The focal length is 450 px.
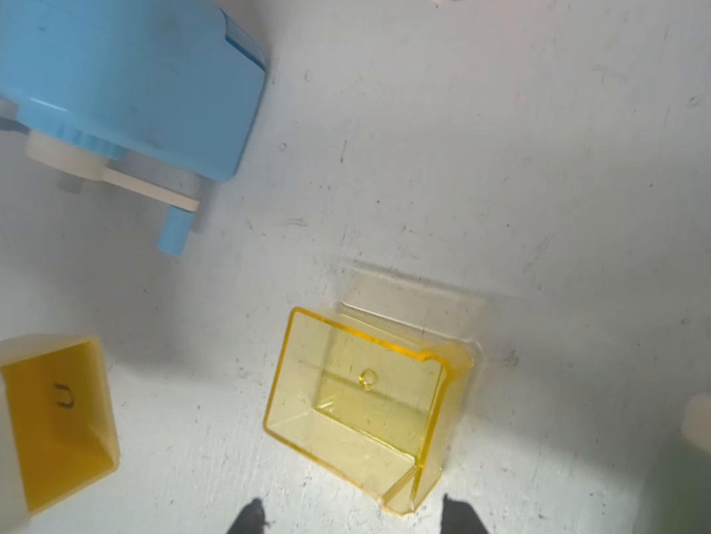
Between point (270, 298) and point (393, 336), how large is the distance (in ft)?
0.18

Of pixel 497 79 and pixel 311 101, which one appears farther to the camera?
pixel 311 101

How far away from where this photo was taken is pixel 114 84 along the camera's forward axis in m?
0.14

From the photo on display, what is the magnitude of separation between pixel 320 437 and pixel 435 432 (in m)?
0.05

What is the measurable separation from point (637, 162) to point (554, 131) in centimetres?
2.5

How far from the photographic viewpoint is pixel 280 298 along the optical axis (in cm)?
18.6

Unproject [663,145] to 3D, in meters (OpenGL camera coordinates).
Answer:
(0.092, 0.035, -0.143)

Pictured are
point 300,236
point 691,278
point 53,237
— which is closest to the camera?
point 691,278

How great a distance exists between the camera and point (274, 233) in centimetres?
18.8

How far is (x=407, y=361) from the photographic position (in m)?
0.17

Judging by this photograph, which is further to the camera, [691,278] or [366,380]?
[366,380]

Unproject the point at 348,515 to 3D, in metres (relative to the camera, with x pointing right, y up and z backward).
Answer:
(-0.004, -0.088, -0.172)

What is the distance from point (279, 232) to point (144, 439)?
0.12 m

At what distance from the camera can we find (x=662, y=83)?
0.14 meters

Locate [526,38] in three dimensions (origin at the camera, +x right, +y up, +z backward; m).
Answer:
(0.058, 0.073, -0.157)

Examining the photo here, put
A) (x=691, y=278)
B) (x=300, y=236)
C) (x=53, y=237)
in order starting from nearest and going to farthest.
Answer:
(x=691, y=278) → (x=300, y=236) → (x=53, y=237)

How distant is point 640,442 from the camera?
143 millimetres

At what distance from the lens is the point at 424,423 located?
0.16 metres

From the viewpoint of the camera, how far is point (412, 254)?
0.550 ft

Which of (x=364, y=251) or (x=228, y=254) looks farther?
(x=228, y=254)

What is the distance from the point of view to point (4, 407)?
13.2 centimetres

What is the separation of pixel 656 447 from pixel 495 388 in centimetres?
4.6

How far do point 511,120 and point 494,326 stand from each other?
2.61 inches
